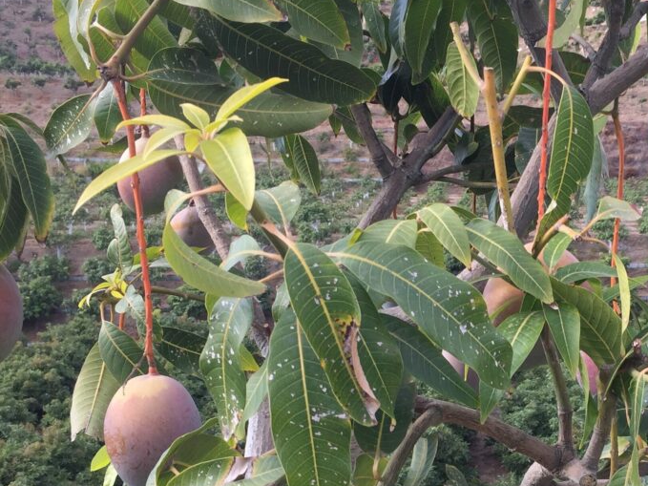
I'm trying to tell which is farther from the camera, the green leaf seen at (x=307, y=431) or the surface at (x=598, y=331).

surface at (x=598, y=331)

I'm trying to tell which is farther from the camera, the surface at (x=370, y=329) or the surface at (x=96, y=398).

surface at (x=96, y=398)

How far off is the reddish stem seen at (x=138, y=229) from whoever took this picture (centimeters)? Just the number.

124.6

